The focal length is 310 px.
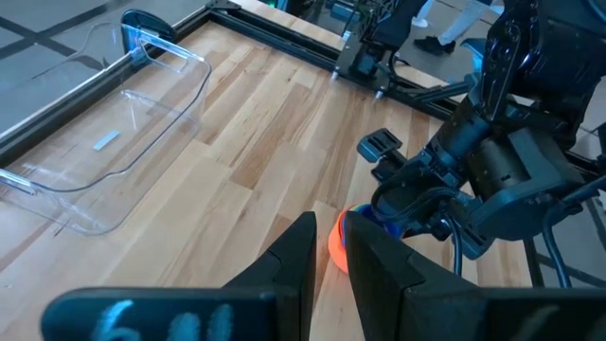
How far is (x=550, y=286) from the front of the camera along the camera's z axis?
0.47 m

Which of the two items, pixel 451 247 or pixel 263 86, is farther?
pixel 263 86

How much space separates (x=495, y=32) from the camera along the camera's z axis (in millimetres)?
245

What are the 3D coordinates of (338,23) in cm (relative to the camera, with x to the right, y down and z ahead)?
(26.8, -120.7, 245.3)

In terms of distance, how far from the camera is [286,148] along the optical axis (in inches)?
20.06

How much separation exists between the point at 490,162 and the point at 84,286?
39.9cm

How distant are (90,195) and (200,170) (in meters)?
0.14

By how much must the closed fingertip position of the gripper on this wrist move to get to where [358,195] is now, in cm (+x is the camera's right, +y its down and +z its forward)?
(7.4, 1.6, 37.8)

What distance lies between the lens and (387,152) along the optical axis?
1.225 ft

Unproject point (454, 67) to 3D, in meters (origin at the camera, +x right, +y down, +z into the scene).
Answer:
(1.307, -0.928, 2.673)

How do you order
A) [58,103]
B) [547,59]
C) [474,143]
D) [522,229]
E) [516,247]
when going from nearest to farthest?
[547,59]
[522,229]
[474,143]
[58,103]
[516,247]

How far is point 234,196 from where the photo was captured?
0.43 meters

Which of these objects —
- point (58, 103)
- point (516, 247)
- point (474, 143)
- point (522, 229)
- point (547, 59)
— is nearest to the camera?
point (547, 59)

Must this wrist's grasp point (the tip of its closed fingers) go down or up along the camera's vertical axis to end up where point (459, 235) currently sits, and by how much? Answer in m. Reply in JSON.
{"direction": "down", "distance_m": 0.046}

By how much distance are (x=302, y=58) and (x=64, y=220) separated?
1.762 ft

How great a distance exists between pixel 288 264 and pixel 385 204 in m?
0.27

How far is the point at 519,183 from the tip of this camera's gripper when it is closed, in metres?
0.18

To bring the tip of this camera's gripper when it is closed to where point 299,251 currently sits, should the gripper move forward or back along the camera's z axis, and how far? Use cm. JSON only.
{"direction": "back", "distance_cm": 3.6}

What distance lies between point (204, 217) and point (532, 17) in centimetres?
38.4

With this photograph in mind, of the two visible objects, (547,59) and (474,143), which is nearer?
(547,59)

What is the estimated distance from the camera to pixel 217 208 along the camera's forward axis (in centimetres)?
40.7

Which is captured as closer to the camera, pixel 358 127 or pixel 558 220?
pixel 558 220

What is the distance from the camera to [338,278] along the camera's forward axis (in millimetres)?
392

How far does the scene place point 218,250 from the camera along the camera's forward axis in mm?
372

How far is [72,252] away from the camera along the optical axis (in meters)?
0.33

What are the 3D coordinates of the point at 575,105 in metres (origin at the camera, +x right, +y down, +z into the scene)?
(0.214, -0.054, 0.240)

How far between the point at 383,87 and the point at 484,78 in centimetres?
43.8
